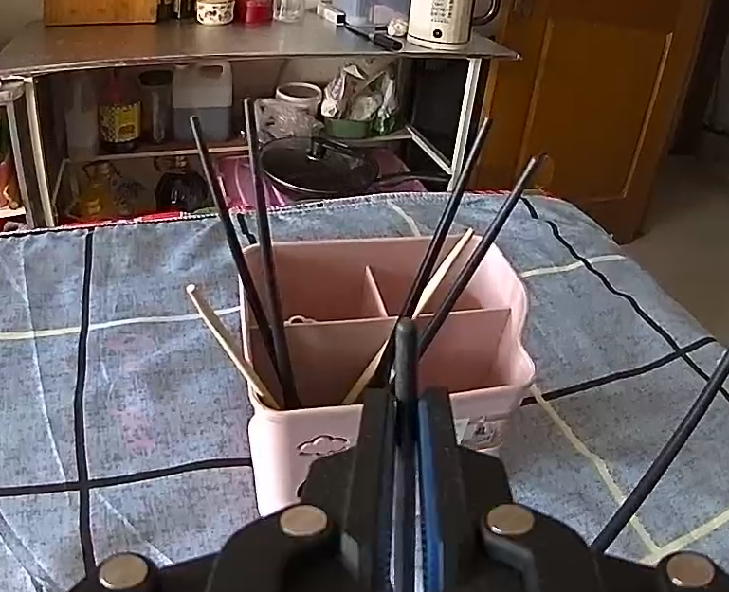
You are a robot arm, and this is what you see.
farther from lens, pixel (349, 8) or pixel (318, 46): pixel (349, 8)
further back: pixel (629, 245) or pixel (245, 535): pixel (629, 245)
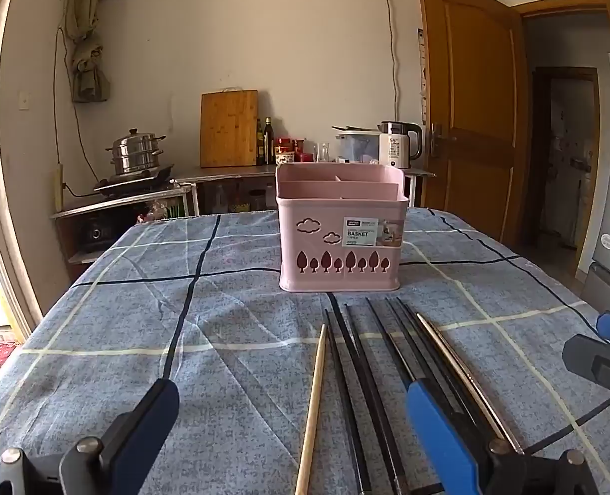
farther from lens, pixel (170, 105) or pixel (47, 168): pixel (170, 105)
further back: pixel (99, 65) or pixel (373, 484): pixel (99, 65)
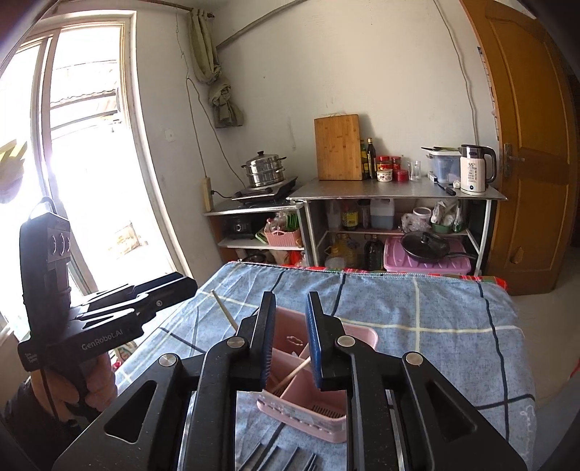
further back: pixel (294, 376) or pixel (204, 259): pixel (204, 259)
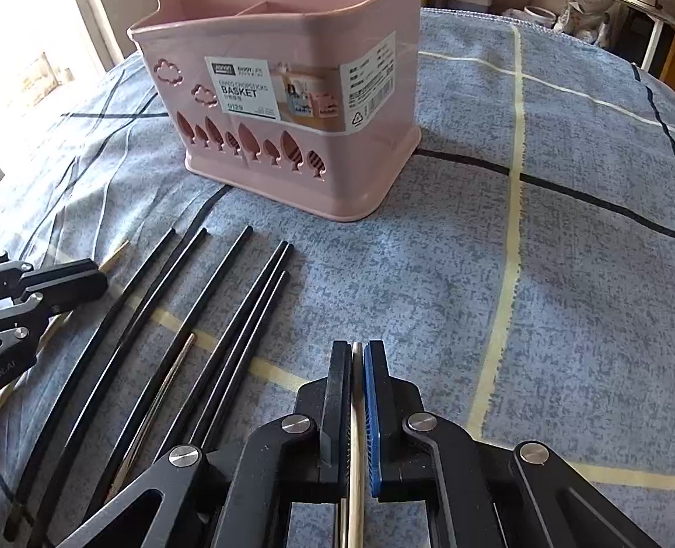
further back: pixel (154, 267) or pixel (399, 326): pixel (154, 267)
